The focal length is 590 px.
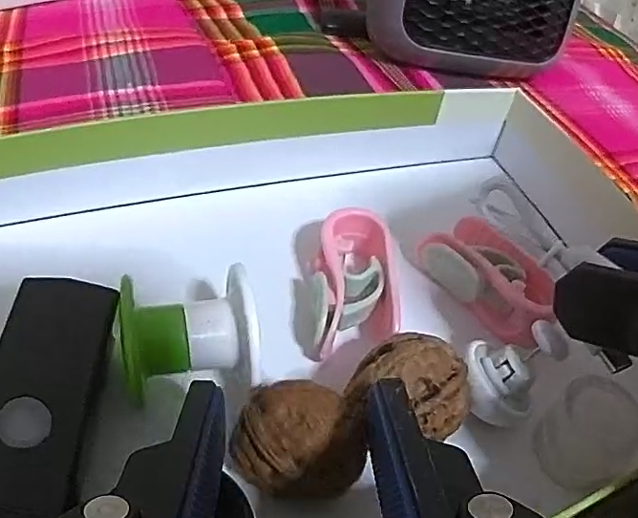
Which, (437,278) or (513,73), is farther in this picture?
(513,73)

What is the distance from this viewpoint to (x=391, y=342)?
142 mm

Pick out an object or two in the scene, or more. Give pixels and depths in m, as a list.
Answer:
- matte black rectangular block (34, 391): 0.117 m
- pale pink oval case (350, 291): 0.165 m
- green-and-white plastic spool (182, 329): 0.133 m
- shallow white cardboard box (68, 209): 0.182 m

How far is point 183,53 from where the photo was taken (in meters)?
0.278

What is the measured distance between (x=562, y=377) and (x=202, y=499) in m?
0.125

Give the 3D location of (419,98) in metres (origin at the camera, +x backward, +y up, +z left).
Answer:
(-0.207, 0.058, -0.037)

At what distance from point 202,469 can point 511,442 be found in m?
0.096

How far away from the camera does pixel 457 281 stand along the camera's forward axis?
181mm

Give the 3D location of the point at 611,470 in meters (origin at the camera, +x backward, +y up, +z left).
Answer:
(-0.143, -0.059, -0.082)

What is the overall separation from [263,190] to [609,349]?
0.419 ft

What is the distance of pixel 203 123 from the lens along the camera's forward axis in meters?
0.181

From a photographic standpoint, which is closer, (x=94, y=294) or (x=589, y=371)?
(x=94, y=294)

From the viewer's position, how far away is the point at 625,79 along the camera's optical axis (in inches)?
14.00

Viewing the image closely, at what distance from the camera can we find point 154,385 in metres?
0.143

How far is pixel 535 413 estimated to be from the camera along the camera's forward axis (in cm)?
16.0

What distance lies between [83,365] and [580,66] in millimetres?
357

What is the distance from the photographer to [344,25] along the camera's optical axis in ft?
1.067
